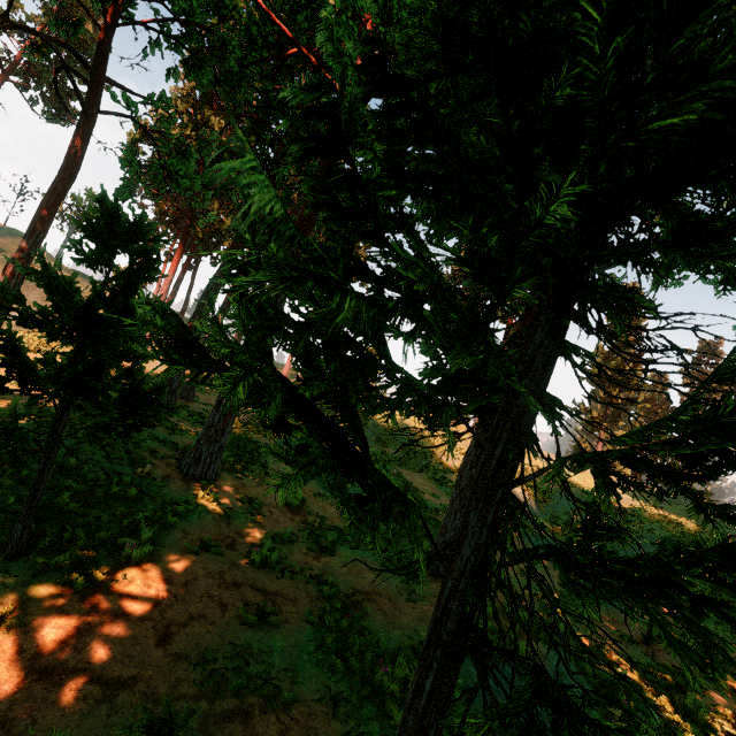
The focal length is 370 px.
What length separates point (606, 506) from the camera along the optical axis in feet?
10.0

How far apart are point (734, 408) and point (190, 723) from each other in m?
6.70

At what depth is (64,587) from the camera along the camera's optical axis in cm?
607

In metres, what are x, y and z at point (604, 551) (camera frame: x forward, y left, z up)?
(4.08, -2.62, -2.03)

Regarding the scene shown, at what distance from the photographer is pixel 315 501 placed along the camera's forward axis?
43.7ft

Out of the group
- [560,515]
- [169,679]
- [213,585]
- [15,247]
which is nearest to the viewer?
[169,679]

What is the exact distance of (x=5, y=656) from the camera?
479 cm

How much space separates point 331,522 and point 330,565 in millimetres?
2898

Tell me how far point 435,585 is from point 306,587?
11.3 feet

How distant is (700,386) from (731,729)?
1287 cm

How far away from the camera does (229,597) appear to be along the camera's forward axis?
703cm

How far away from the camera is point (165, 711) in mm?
4703

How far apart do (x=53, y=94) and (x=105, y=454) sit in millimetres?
59815

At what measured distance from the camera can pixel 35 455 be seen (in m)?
8.83

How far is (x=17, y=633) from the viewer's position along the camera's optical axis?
16.8 feet

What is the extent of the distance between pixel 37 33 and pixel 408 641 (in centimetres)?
1598

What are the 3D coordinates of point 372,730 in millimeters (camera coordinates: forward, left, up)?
(5363, -59, -5288)

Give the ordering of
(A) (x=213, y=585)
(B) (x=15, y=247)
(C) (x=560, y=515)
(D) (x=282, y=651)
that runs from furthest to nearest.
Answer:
(B) (x=15, y=247) → (C) (x=560, y=515) → (A) (x=213, y=585) → (D) (x=282, y=651)

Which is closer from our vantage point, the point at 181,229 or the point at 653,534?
the point at 653,534

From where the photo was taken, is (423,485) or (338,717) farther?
(423,485)

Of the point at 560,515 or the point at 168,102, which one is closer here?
the point at 168,102

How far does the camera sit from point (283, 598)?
7.46 metres

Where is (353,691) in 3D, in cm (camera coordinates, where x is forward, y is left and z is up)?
(591, 23, -520)
